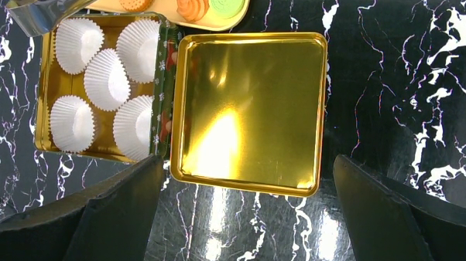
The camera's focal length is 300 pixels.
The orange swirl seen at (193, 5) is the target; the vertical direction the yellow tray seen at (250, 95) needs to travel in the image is up.
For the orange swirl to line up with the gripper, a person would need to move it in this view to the right.
